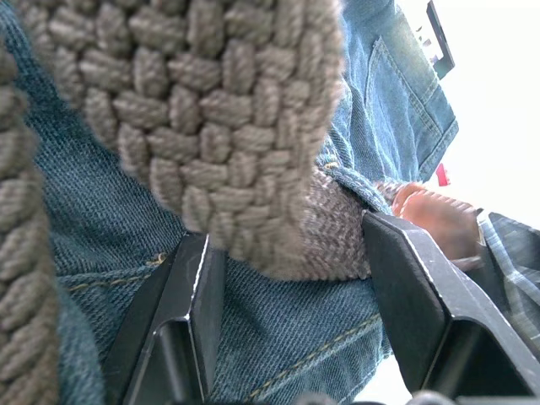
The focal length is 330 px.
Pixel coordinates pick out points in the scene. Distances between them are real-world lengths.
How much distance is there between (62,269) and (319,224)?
0.224 feet

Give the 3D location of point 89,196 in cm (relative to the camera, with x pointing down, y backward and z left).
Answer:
(-0.1, -7.8, 4.3)

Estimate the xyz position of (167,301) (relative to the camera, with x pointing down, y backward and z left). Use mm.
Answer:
(19, -64, 20)

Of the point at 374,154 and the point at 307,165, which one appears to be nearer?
the point at 307,165

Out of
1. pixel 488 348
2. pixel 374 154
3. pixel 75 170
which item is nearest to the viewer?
pixel 488 348

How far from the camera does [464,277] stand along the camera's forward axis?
66mm

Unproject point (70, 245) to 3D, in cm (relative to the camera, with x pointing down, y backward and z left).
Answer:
(1.0, -7.7, 4.7)

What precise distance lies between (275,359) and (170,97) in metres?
0.072

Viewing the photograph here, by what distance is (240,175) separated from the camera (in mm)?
65

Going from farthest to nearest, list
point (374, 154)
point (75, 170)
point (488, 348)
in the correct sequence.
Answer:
point (374, 154) > point (75, 170) > point (488, 348)

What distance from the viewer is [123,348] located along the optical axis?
2.28 inches

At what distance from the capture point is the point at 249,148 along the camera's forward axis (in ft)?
0.206

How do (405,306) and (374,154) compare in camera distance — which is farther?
(374,154)

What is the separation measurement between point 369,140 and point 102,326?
5.83 inches

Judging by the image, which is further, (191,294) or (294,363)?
(294,363)

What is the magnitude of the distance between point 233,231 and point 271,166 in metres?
0.018

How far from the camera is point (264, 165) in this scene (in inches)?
2.49

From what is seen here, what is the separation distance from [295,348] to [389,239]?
41 millimetres

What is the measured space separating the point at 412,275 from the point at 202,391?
5.0 centimetres

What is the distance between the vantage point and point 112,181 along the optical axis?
9.3 centimetres

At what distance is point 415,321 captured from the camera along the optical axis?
68mm

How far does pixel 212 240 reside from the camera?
74mm

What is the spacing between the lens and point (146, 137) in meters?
0.064
